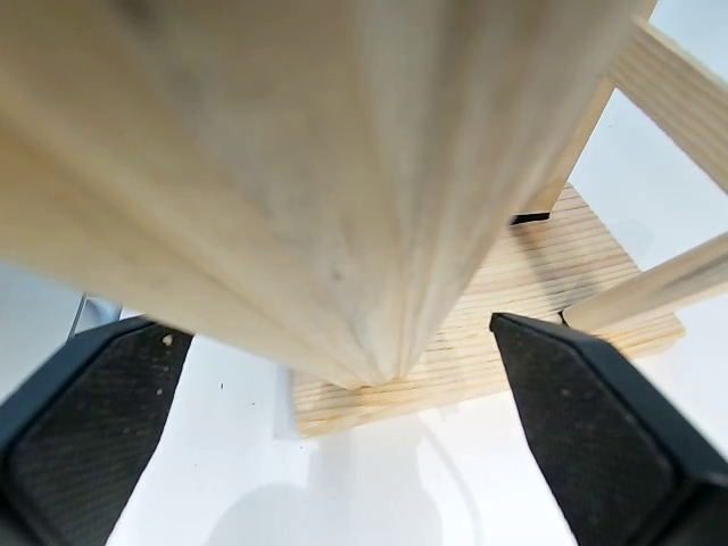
Quick one: depth of the point at x=253, y=519 in millimeters? Format: JSON
=> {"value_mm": 186}
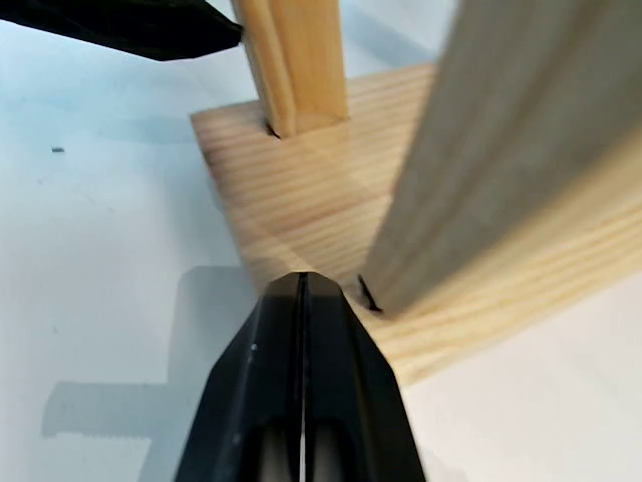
Quick one: depth of the point at x=385, y=341 in millimeters? Format: JSON
=> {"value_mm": 100}
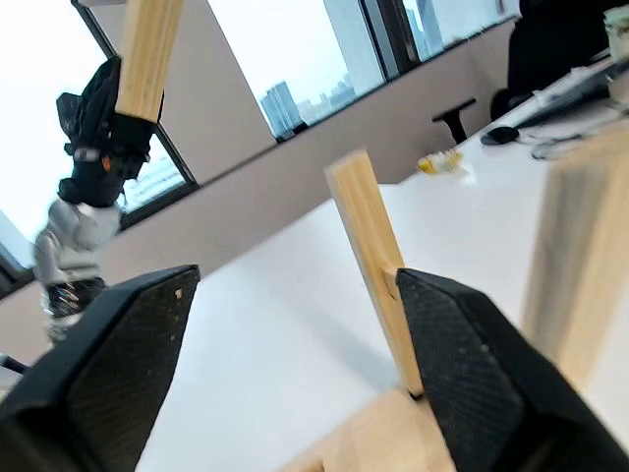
Quick one: depth of the point at x=140, y=406 in millimeters? Format: JSON
=> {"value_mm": 68}
